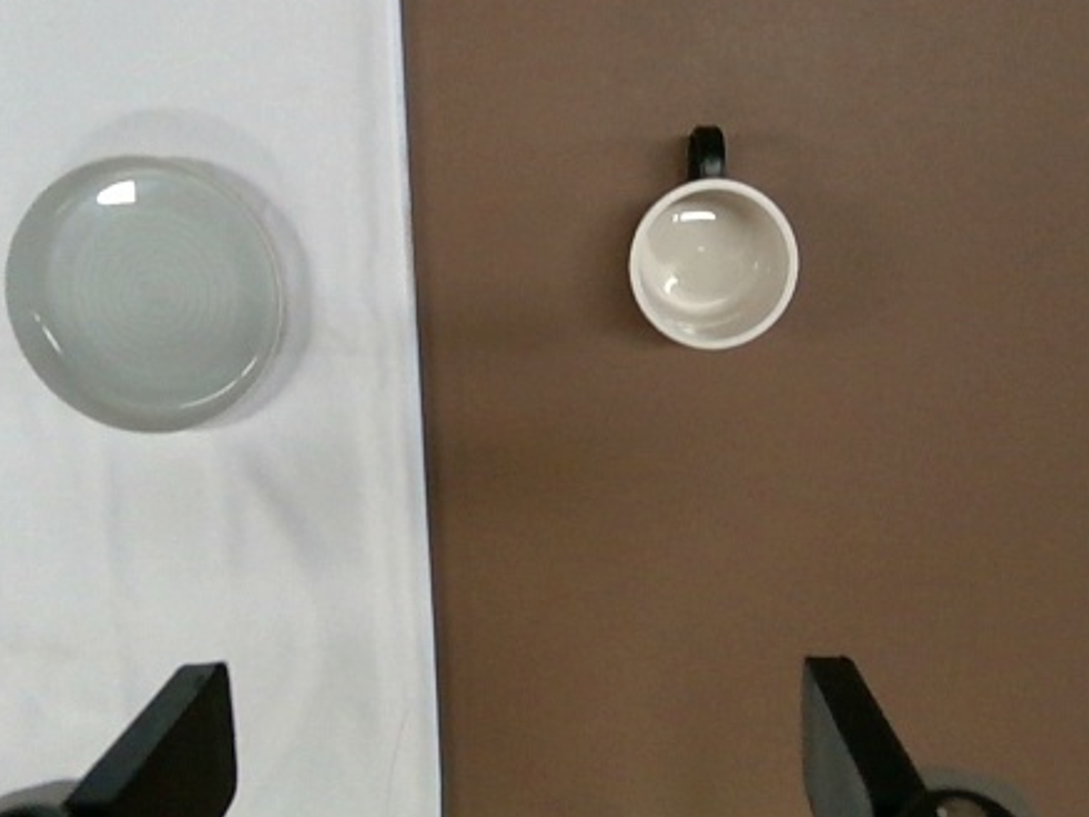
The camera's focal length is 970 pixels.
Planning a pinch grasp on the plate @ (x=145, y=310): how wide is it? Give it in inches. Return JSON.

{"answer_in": 7.1}

